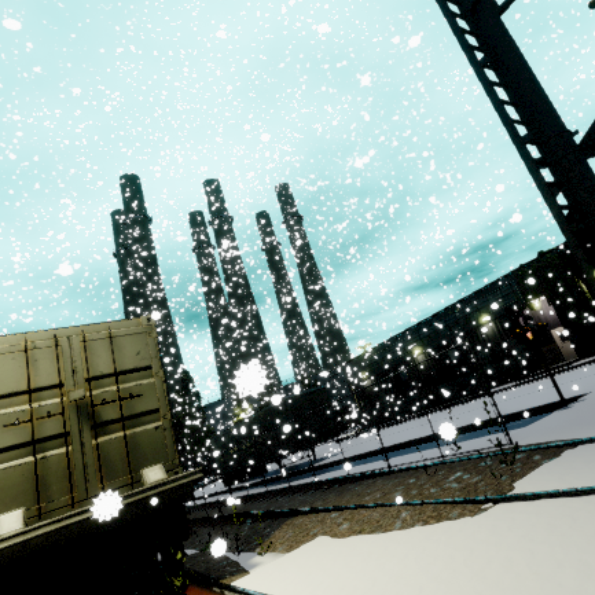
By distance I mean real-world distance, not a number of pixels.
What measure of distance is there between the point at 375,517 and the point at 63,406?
4.77 m

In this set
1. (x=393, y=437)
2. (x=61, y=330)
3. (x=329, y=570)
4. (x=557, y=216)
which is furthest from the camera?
(x=393, y=437)

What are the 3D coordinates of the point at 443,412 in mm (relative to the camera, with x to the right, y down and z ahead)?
(11168, 8606, 32865)

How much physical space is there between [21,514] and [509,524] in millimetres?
5896

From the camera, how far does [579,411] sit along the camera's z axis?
348 inches

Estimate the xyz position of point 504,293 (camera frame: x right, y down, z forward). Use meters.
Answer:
(17.00, -0.37, 33.97)

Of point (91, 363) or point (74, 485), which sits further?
point (91, 363)

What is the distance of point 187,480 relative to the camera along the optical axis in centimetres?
700

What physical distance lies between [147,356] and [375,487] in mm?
4983

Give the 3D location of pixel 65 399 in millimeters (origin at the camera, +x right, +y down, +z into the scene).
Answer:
(-3369, 1461, 7205)

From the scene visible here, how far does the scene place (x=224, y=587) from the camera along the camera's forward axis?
5.43 meters

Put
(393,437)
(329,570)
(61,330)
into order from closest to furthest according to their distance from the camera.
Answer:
(329,570)
(61,330)
(393,437)

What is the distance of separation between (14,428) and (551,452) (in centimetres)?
757

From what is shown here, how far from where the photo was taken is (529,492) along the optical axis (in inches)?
179

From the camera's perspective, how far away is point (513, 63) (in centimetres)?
733

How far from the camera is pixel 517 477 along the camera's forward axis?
5.63m

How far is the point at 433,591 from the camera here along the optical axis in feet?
11.2

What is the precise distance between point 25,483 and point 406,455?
13.4 m

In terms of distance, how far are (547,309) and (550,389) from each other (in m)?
19.7

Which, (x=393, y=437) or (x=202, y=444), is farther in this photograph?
(x=202, y=444)

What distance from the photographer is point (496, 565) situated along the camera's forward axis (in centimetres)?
338

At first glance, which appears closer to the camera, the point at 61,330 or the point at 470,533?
the point at 470,533

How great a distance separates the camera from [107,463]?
710 cm
